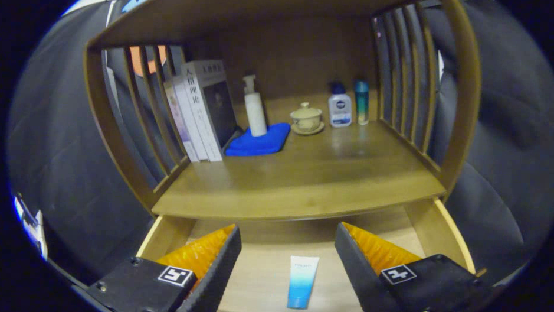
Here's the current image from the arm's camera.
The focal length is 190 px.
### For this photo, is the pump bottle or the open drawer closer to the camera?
The open drawer.

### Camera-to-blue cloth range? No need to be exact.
45 cm.

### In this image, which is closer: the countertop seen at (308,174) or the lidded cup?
The countertop.

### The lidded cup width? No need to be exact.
7 cm.

